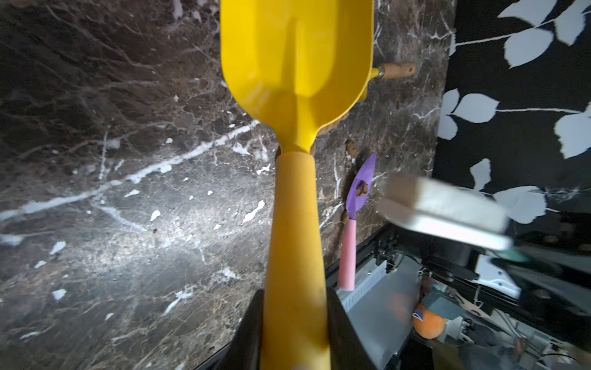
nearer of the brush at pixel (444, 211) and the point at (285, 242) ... point at (285, 242)
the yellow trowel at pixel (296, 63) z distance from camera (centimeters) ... 9.7
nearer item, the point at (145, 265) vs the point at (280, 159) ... point at (280, 159)
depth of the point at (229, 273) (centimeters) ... 22.1
